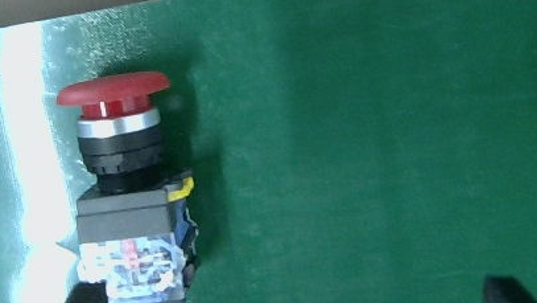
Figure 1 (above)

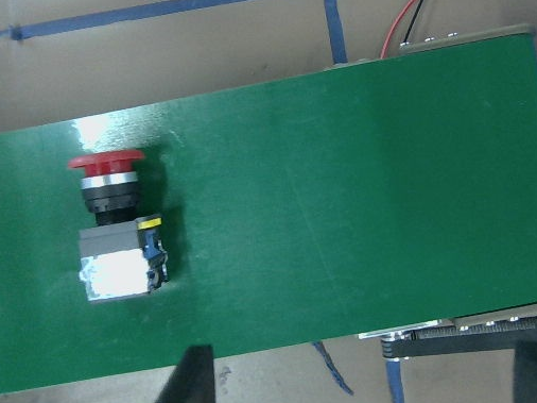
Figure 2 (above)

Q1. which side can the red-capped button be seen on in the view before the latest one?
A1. left

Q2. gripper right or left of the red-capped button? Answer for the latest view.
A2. right

